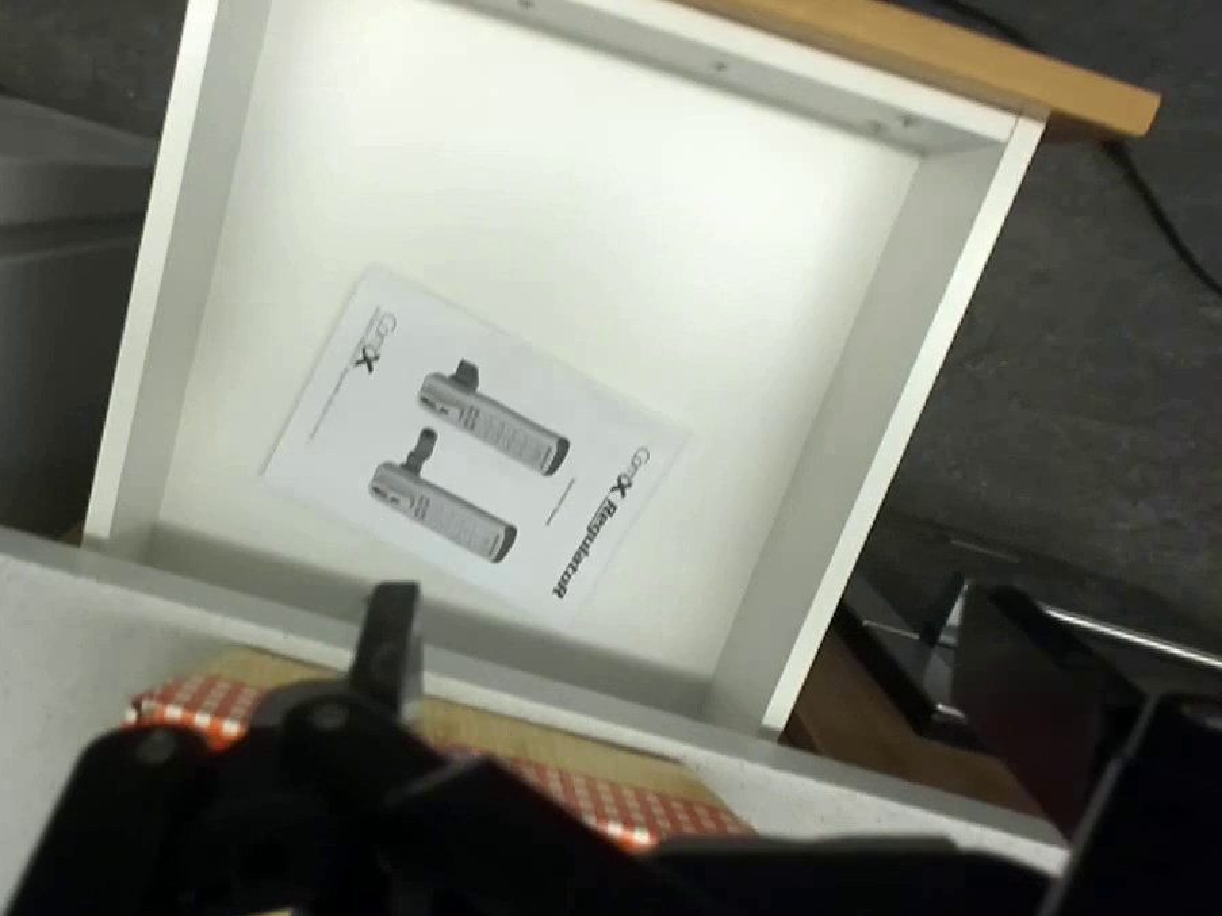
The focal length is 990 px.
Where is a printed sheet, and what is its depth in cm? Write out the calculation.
Pixel: (474, 448)
Endpoints: (311, 367), (624, 534)
Size in pixels = sqrt((624 - 311)**2 + (534 - 367)**2) = 355 px
Real size ~ 21.7 cm
Distance = focal length * real size / size in pixels = 990 * 21.7 / 355 = 60.5 cm
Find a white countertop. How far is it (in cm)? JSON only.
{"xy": [15, 650], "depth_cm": 46.4}
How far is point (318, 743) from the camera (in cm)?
11.1
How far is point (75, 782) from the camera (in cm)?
10.3
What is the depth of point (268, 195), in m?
0.568
